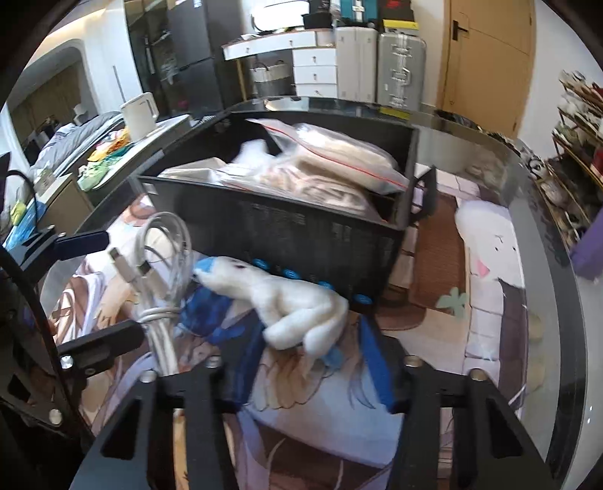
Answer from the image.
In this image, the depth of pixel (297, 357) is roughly 12.2 cm.
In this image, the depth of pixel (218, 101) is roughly 168.6 cm.
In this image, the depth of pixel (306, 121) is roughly 16.7 cm.
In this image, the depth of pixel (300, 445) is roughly 9.1 cm.
